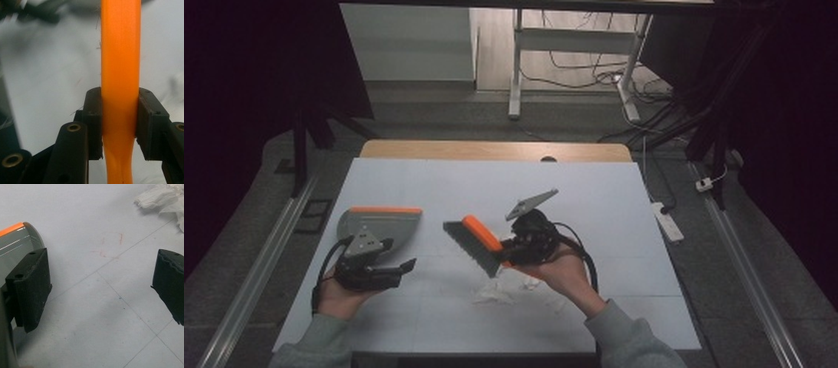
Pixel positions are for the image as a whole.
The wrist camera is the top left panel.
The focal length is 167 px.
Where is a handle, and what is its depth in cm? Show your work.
Location: (121, 57)
Edges: (101, 91), (139, 92)
Apparent size = √((139 - 101)² + (92 - 91)²) = 38 px
Real size ≈ 2.1 cm
Distance from the camera = focal length × real size / apparent size = 167 × 2.1 / 38 = 9.2 cm
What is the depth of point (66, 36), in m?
0.309
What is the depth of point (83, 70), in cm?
27.0
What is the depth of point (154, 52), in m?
0.254
